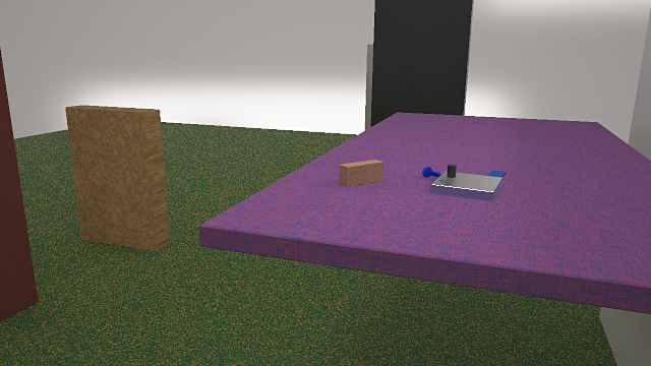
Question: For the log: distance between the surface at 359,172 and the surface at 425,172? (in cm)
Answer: approx. 13.0 cm

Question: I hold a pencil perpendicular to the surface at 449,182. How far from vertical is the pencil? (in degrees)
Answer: approx. 3 deg

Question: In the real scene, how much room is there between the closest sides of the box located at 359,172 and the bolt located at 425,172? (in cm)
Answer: approx. 7.7 cm

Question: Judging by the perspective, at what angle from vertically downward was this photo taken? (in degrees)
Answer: approx. 75 deg

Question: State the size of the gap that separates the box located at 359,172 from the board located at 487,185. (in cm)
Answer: approx. 9.1 cm

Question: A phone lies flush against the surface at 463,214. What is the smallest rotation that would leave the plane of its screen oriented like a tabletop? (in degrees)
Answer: approx. 0 deg

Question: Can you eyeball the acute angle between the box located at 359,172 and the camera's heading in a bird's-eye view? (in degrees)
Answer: approx. 56 deg

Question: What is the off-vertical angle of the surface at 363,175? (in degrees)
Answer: approx. 0 deg

